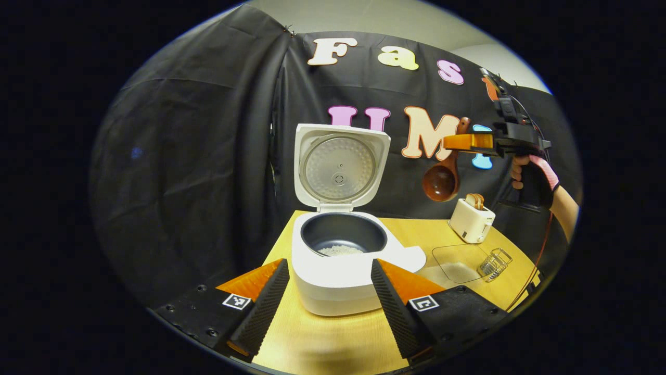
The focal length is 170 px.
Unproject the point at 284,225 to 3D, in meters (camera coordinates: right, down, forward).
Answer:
(-0.263, 0.219, 0.893)

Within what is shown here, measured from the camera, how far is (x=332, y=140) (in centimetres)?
35.9

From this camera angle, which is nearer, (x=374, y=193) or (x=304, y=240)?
(x=304, y=240)

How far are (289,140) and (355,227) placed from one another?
1.893 ft

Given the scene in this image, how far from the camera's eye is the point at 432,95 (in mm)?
593

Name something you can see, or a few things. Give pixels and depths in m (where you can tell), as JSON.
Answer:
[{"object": "table", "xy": [333, 338]}, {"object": "clear tray", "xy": [458, 263]}, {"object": "tipped glass cup", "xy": [494, 263]}, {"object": "wooden spoon", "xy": [442, 177]}, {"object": "rice cooker", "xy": [343, 260], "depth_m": 0.221}, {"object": "white chopstick holder", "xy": [471, 221], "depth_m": 0.489}]

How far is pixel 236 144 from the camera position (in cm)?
54.3

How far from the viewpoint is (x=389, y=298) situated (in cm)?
7.9

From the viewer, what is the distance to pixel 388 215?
2.800 ft

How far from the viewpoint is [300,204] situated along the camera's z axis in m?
0.840

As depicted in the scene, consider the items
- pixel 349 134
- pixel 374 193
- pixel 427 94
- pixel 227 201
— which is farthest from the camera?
pixel 427 94

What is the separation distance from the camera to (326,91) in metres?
0.703

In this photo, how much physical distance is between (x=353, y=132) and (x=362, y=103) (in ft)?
1.591

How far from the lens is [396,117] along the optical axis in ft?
2.219

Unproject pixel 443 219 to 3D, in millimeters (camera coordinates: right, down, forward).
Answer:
(653, 185, 799)

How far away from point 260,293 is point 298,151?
0.329m

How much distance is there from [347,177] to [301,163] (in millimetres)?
123

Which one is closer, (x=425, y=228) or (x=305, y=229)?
(x=305, y=229)
